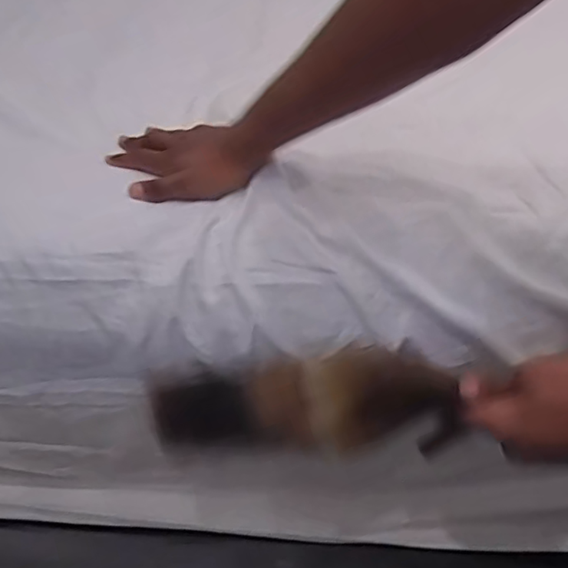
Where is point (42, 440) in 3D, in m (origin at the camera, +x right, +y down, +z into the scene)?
(-0.239, 0.155, 0.590)

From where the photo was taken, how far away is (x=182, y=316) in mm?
466

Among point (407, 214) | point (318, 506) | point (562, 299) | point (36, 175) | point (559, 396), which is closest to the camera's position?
point (559, 396)

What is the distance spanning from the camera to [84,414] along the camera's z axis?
552 mm

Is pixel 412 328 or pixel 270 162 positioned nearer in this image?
pixel 412 328

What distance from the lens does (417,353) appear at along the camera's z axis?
465 mm

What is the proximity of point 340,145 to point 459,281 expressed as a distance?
18.8 cm

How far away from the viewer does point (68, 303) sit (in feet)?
1.54

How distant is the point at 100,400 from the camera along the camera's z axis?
1.751 feet

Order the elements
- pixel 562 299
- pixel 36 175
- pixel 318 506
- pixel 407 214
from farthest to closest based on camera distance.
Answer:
pixel 318 506 > pixel 36 175 > pixel 407 214 > pixel 562 299

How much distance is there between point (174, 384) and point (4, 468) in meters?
0.26

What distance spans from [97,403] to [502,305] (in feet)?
1.17

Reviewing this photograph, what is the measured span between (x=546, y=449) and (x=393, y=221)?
7.91 inches

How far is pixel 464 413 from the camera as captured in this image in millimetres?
429

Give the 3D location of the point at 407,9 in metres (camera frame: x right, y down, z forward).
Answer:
(0.075, -0.166, 0.360)

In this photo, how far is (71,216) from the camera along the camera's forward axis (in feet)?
1.62

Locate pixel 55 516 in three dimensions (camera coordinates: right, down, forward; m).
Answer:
(-0.252, 0.257, 0.659)

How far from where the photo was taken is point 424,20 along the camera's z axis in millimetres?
361

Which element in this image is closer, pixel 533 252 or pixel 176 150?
pixel 533 252

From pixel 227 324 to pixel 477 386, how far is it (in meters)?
0.19

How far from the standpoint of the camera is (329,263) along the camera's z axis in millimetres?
463

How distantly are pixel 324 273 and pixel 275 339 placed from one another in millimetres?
64
